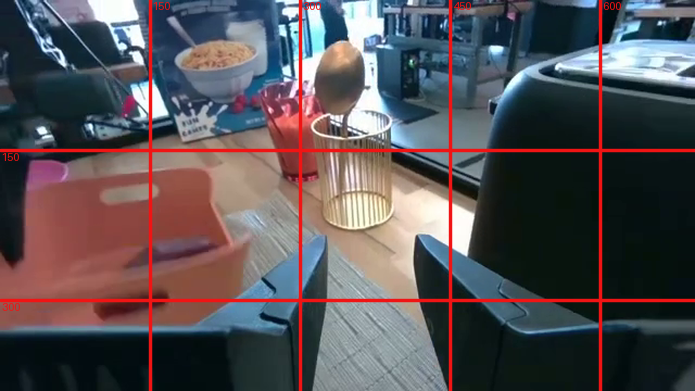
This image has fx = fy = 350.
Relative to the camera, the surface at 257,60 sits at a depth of 64.7 cm.
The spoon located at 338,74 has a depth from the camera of 29.2 cm.
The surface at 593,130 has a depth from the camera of 13.0 cm.
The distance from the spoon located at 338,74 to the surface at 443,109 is 257.2 cm.
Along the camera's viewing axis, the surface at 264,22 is 62.7 cm out.
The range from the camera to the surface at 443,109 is 268.9 cm.
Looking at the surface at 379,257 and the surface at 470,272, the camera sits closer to the surface at 470,272.
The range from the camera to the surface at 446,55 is 329.0 cm.
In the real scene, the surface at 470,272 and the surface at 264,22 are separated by 65.9 cm, point to point.
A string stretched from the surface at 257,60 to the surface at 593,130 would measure 61.7 cm.
